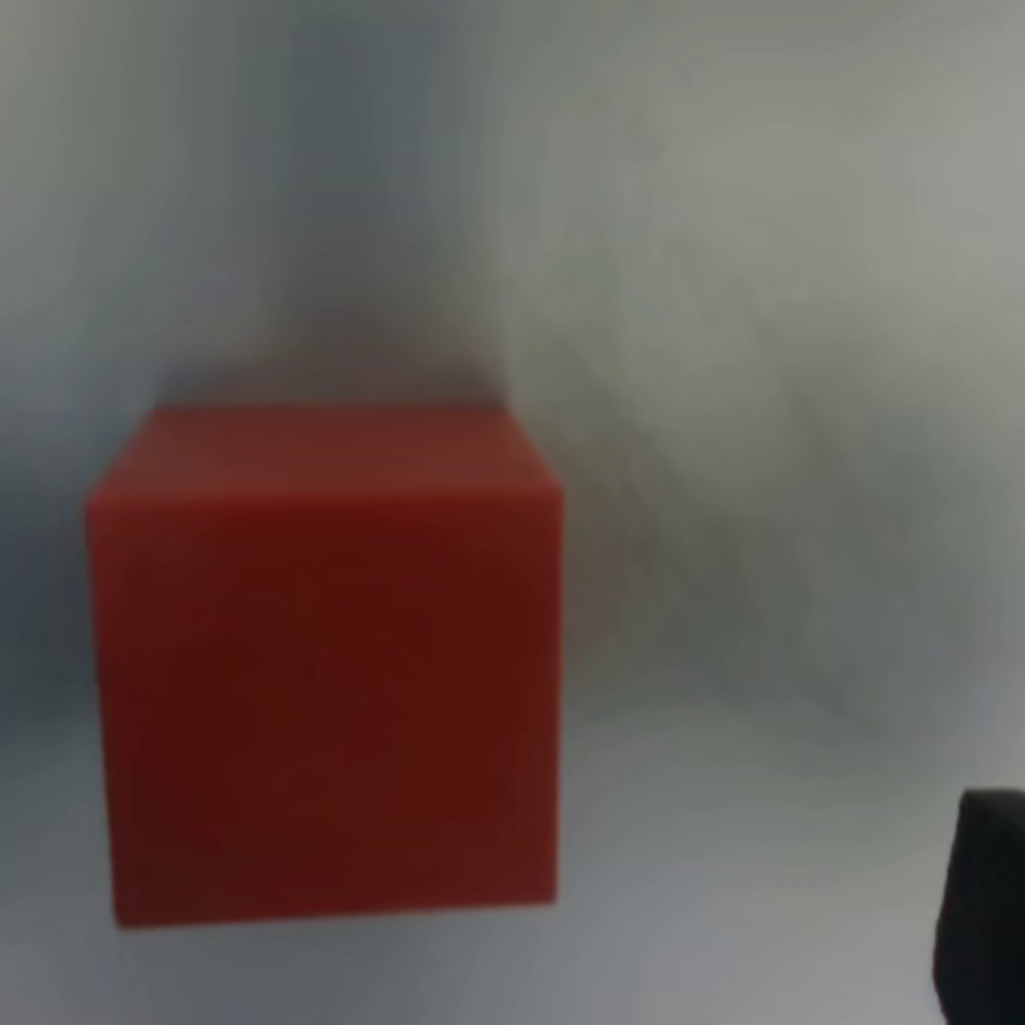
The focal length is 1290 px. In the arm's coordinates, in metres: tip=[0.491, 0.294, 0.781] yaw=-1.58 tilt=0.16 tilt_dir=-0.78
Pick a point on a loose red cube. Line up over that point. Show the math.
Loose red cube: at (323, 663)
Spot straight below the gripper: (474, 836)
Offset right in the picture ≈ -0.014 m
Offset up in the picture ≈ 0.020 m
Picture right, in the arm's axes = (cos(yaw), sin(yaw)) = (cos(-1.58), sin(-1.58)) = (-0.009, -1.000)
Picture up, in the arm's axes = (-sin(yaw), cos(yaw)) = (1.000, -0.009)
Move = offset right * picture right + offset up * picture up = -0.014 * (-0.009, -1.000) + 0.020 * (1.000, -0.009) = (0.020, 0.014) m
Target = tip + move = (0.491, 0.294) + (0.020, 0.014) = (0.511, 0.308) m
Length of the move = sqrt(0.020^2 + 0.014^2) = 0.024 m
Lined up already (within 0.02 m)? 0.024 >= 0.02, so no
